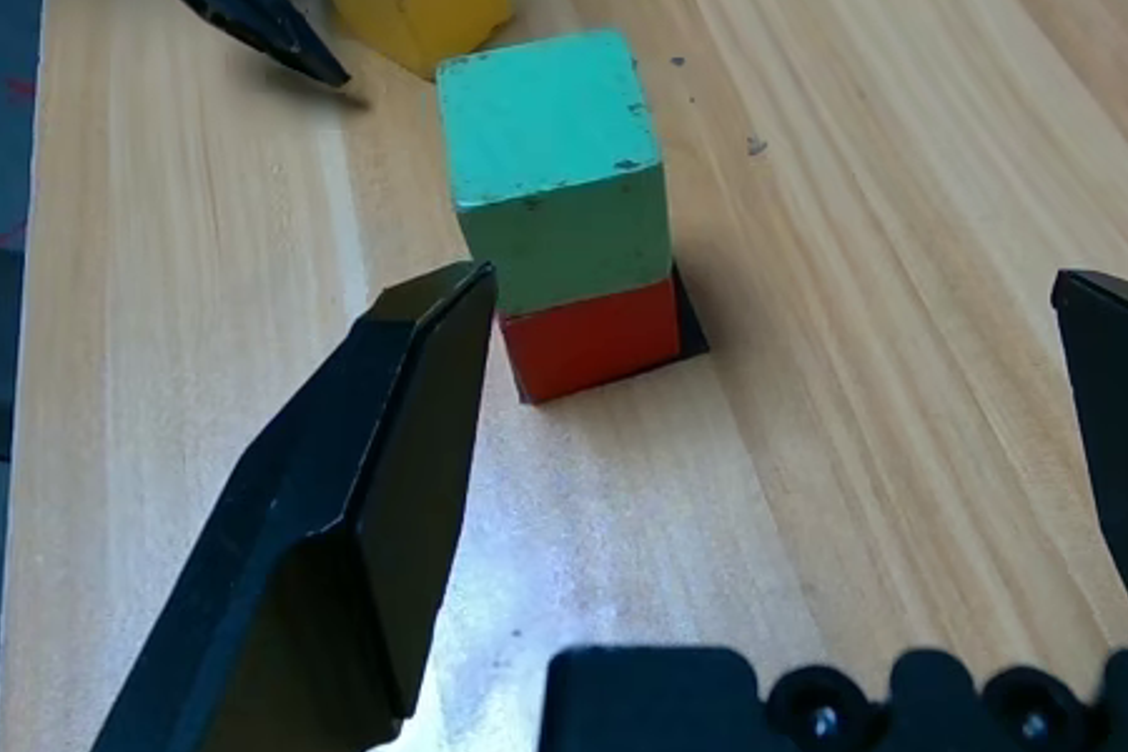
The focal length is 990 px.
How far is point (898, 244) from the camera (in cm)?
26.0
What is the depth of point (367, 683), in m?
0.089
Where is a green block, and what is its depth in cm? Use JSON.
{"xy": [560, 196], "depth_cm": 18.9}
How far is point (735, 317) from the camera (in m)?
0.252
